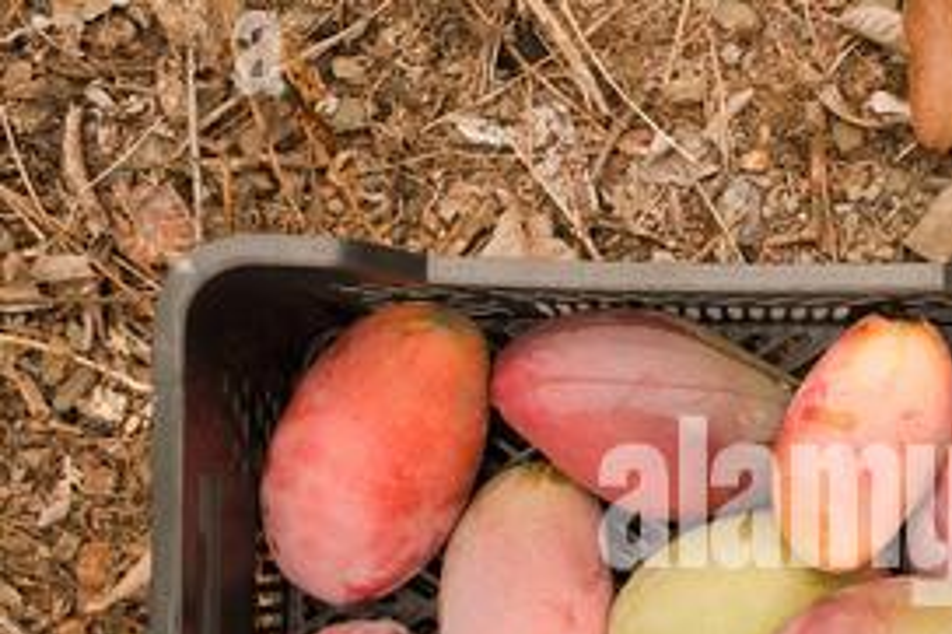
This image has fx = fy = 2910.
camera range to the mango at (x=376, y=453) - 1.4 m.
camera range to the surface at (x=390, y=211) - 1.6 m.
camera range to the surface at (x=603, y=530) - 1.4 m.
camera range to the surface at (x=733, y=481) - 1.4 m.
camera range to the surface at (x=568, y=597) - 1.4 m.
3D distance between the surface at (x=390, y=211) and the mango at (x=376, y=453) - 0.2 m.
